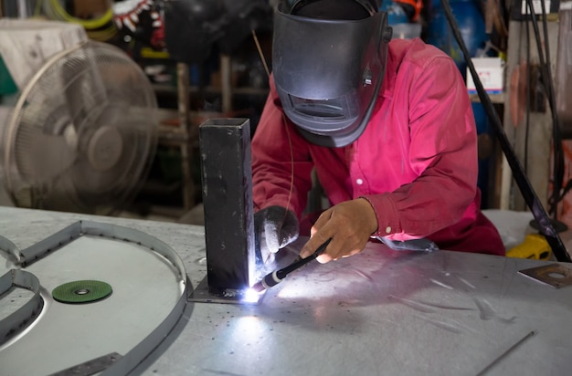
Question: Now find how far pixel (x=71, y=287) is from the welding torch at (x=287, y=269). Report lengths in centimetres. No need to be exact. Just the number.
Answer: 37

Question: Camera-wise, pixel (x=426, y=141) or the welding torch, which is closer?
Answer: welding torch

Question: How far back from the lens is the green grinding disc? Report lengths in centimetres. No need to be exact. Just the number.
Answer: 161

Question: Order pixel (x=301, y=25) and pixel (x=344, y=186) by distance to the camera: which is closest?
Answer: pixel (x=301, y=25)

